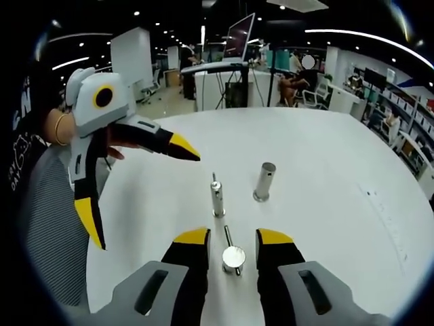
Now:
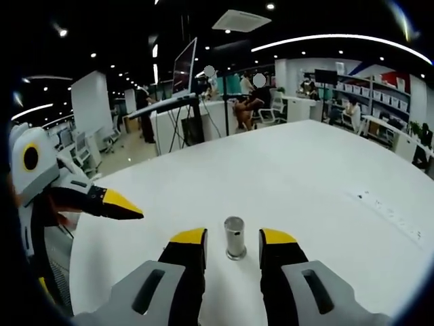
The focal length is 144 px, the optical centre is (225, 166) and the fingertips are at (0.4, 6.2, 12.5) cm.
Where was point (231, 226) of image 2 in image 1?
[266, 167]
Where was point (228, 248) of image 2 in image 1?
[256, 189]
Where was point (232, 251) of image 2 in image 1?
[259, 193]
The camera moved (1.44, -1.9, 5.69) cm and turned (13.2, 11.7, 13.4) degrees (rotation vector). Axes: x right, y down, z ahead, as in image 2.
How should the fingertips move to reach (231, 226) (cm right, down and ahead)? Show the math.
Match in image 1: (266, 167)
Lens distortion: too large to triangulate
Depth ≈ 12.5 cm
Right of the camera ≈ 0.6 cm
Down from the camera ≈ 5.5 cm
Offset = (right, down, depth) - fingertips = (0.6, 5.5, 12.5) - (0.4, 6.2, 12.5) = (0.2, -0.7, 0.0) cm
Between the fingers? yes
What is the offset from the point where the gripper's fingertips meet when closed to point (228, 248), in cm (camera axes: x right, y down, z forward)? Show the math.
Match in image 1: (256, 189)
Lens distortion: too large to triangulate
Depth ≈ 14.4 cm
Right of the camera ≈ 0.2 cm
Down from the camera ≈ 9.2 cm
Offset = (right, down, depth) - fingertips = (0.2, 9.2, 14.4) - (0.4, 6.2, 12.5) = (-0.2, 3.0, 1.9) cm
Between the fingers? no
